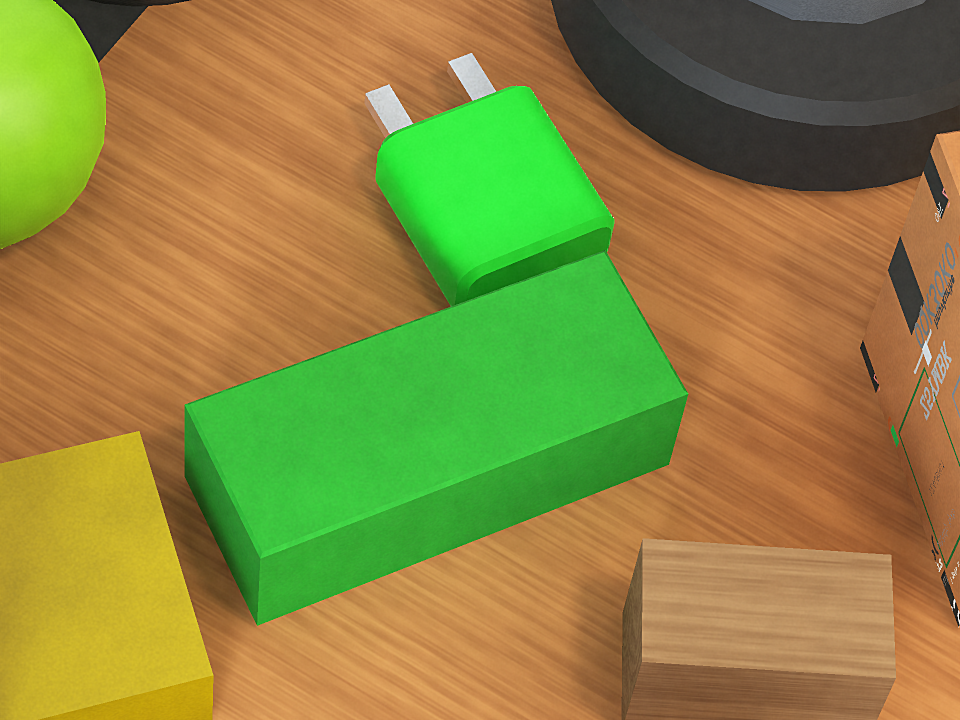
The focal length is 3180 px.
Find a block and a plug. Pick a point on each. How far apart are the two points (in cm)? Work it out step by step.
Block: at (431, 435), depth ≈ 67.4 cm
Plug: at (486, 186), depth ≈ 72.2 cm
Gap across the image ≈ 5.7 cm
Depth gap = 72.2 - 67.4 = 4.8 cm
Total distance = √(gap across the image² + depth gap²) = √(5.7² + 4.8²) = 7.5 cm
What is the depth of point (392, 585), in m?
0.69
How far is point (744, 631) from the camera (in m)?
0.65
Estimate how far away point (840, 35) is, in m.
0.73
